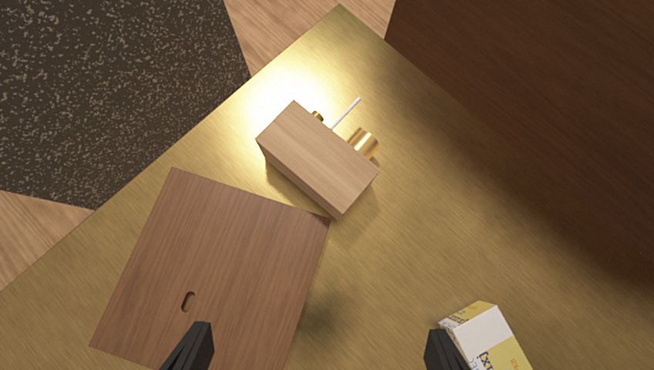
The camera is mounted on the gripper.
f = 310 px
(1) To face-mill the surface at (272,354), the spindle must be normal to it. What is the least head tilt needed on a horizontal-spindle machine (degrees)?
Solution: 90
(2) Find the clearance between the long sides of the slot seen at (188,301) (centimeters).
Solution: 1
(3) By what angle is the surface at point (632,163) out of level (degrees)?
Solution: 90
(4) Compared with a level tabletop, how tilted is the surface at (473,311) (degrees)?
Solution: 90
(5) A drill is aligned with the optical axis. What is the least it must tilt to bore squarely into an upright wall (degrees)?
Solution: 77
